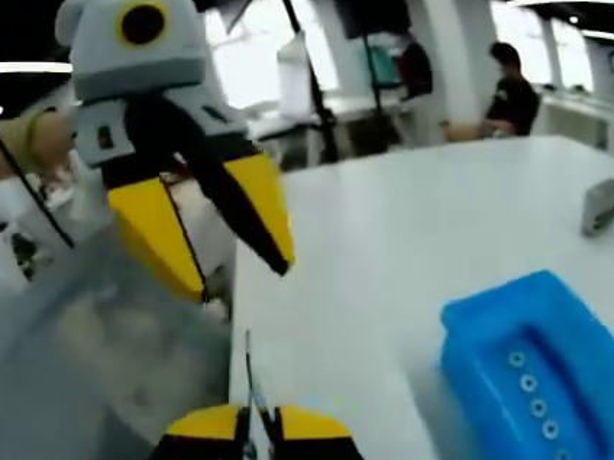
1. Could you tell me how far apart the spot at pixel (493, 167) and the spot at pixel (468, 87) really are in centimetres?
Somewhere around 340.2 centimetres.
2. How far from the camera would you say the spot at pixel (102, 12) is in centimetres?
I'd say 9.7 centimetres.
3. I need the actual distance from the spot at pixel (102, 12) to the spot at pixel (300, 278), not the on-screen one. I need it in centimetres.
About 31.6 centimetres, straight-line.
